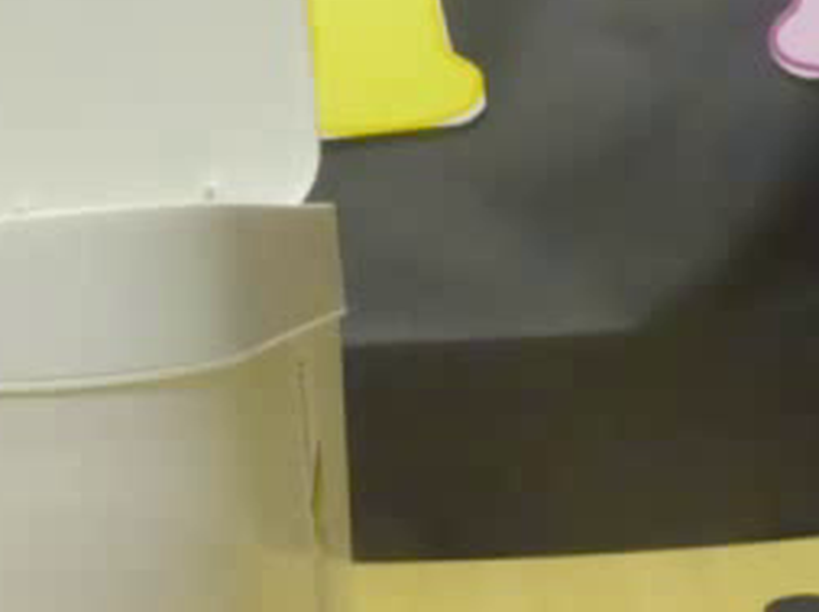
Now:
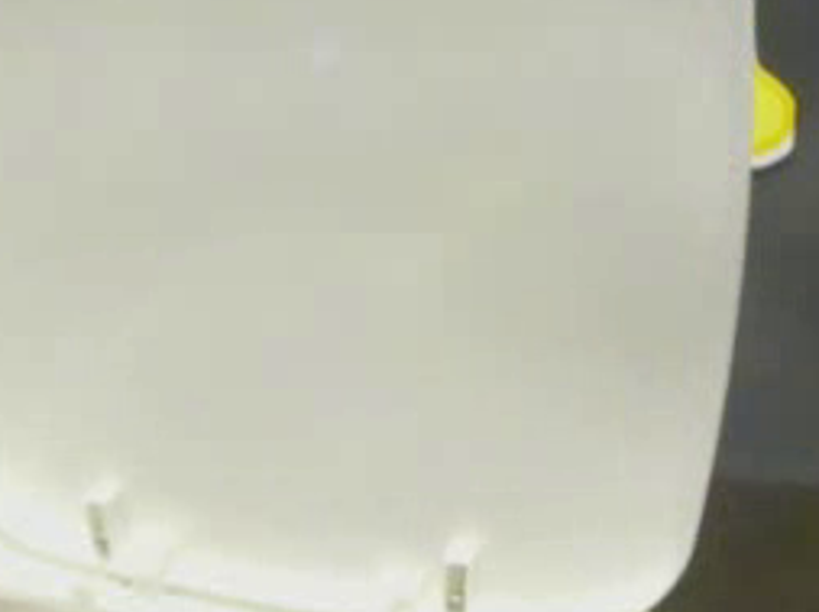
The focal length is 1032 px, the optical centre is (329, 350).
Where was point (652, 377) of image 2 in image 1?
[276, 74]
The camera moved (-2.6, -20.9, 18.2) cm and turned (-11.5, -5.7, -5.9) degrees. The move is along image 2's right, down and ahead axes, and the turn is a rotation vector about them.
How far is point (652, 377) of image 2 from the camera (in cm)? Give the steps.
Same point in image 1: (276, 74)
Lens distortion: too large to triangulate
Depth ≈ 18.6 cm
